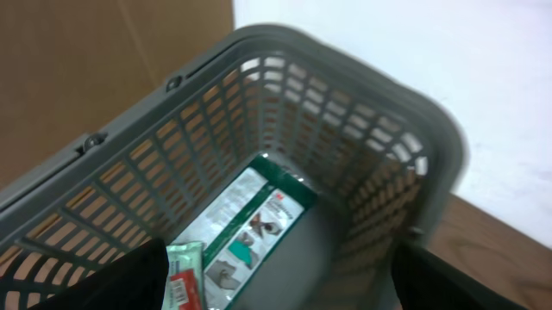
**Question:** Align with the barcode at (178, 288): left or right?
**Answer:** Left.

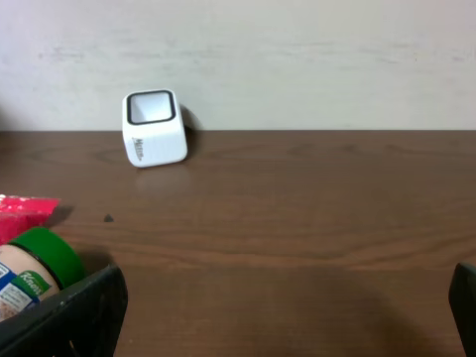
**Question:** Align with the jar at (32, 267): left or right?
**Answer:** Left.

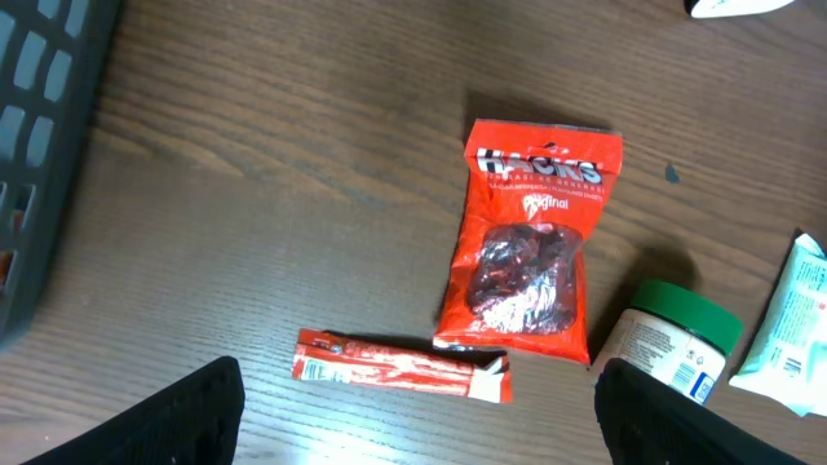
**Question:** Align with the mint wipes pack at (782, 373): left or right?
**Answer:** Right.

